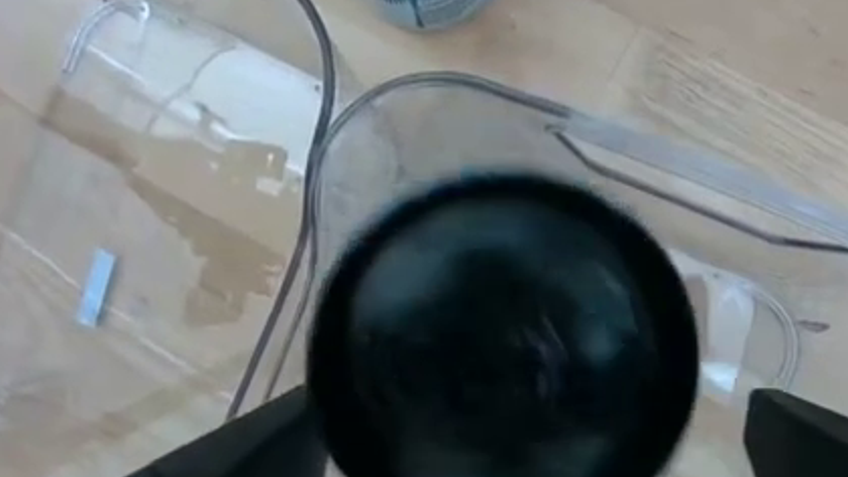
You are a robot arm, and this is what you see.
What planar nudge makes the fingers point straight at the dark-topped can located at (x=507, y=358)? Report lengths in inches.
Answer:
0.2 in left and 0.5 in up to line up with the dark-topped can located at (x=507, y=358).
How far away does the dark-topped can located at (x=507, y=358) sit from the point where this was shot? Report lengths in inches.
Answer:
That's 3.8 in.
